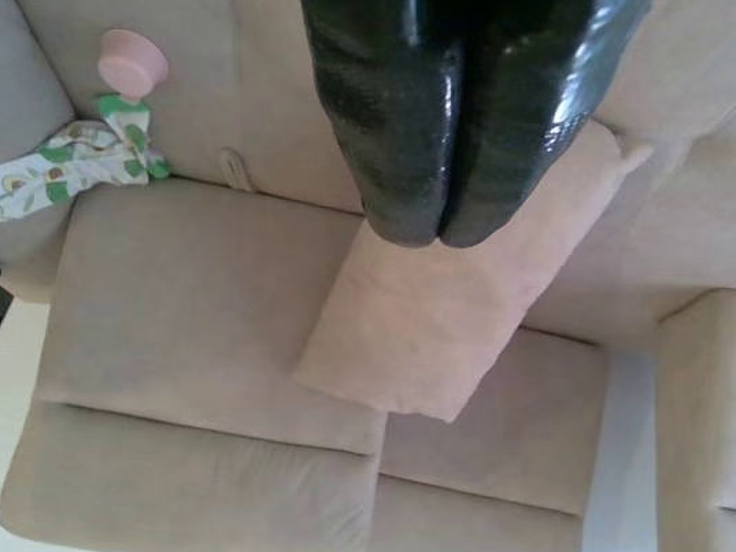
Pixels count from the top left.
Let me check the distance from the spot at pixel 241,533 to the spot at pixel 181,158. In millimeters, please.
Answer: 619 millimeters
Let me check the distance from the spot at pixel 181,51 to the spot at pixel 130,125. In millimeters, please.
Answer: 173 millimeters
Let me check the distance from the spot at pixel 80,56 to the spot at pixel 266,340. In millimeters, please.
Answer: 490 millimeters
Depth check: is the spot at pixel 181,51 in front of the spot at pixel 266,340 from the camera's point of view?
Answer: yes
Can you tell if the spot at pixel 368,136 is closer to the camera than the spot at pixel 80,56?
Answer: yes
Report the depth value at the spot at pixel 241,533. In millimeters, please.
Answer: 883 millimeters
